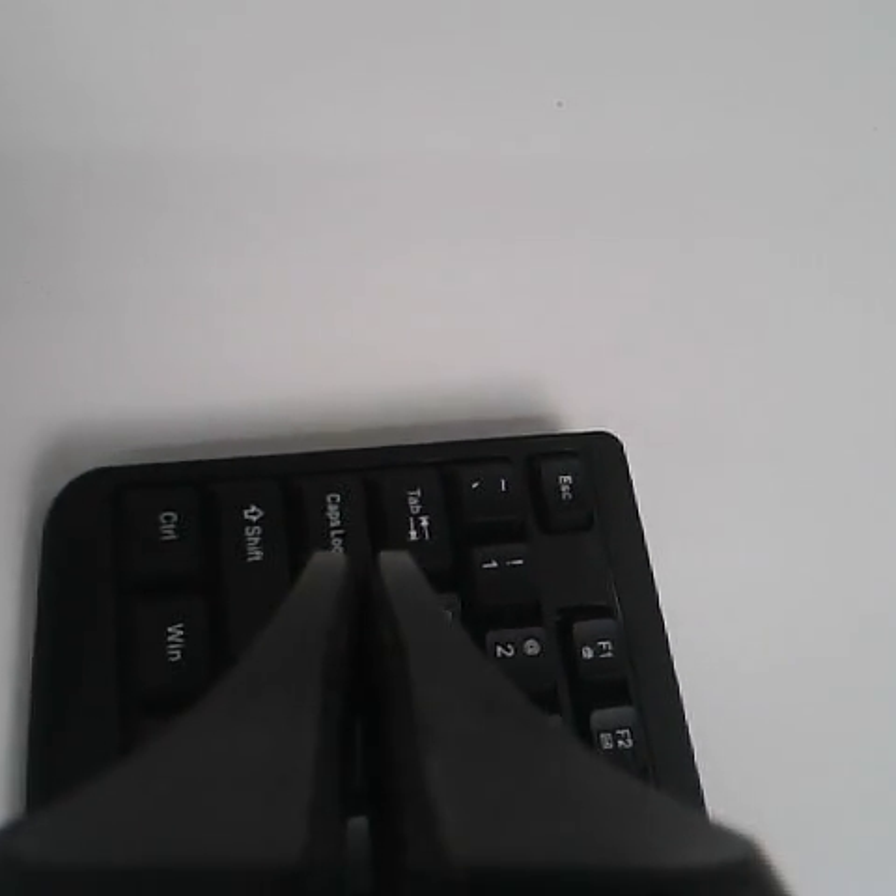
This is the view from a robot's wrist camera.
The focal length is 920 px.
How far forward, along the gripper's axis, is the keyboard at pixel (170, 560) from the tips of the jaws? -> 0.075 m
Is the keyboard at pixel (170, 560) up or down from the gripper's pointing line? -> down
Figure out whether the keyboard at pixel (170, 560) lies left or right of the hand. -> left
